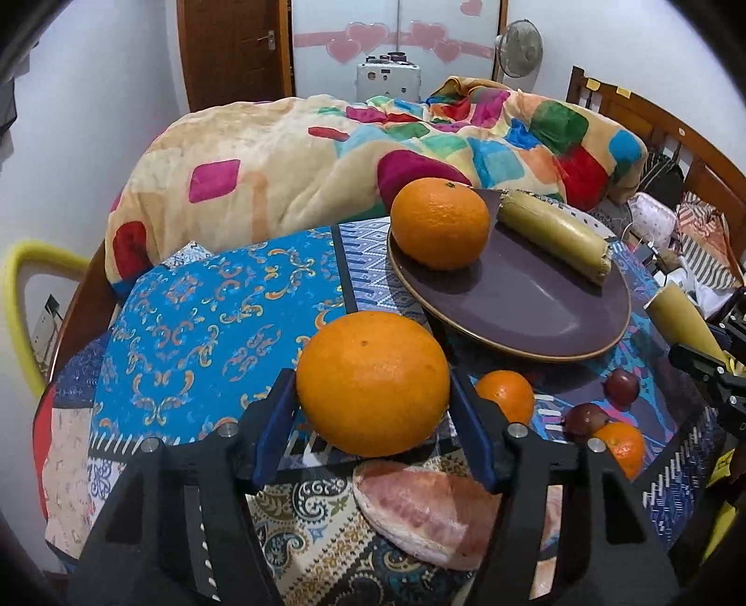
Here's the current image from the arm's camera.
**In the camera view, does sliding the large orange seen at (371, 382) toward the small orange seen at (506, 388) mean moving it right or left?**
right

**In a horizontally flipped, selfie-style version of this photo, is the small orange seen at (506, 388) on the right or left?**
left

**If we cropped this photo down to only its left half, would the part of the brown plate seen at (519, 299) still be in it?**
no

